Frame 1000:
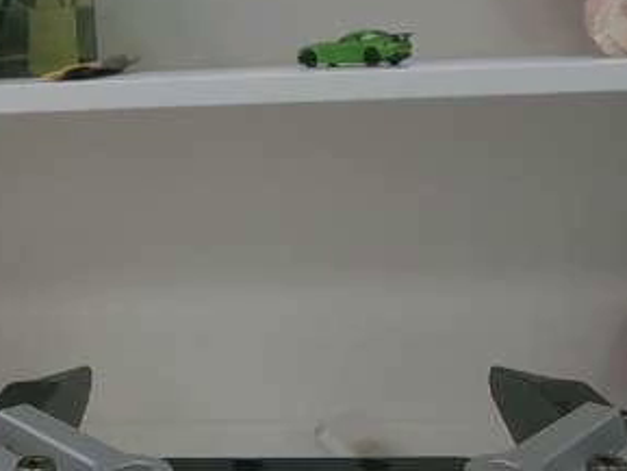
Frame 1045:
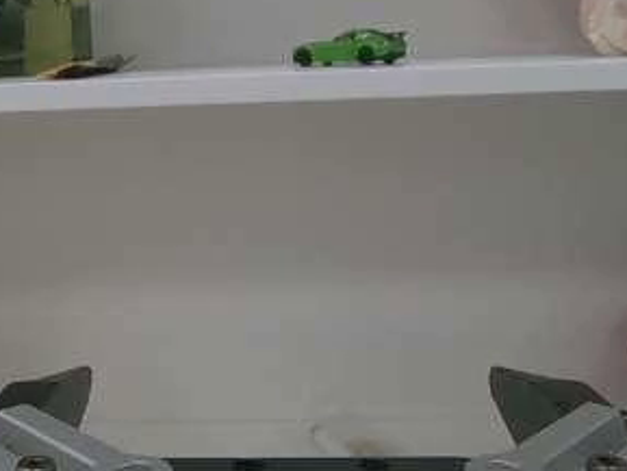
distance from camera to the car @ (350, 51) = 58.2 cm
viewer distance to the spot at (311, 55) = 59.9 cm
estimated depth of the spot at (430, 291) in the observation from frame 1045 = 81.1 cm
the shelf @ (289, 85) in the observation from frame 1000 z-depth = 53.2 cm
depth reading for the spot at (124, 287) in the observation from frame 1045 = 81.1 cm
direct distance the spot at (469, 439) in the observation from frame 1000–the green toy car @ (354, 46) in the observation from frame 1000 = 40.1 cm
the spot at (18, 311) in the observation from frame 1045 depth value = 81.7 cm
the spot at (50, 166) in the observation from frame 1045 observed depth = 78.4 cm
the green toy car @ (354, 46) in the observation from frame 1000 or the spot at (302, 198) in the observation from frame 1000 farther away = the spot at (302, 198) in the observation from frame 1000
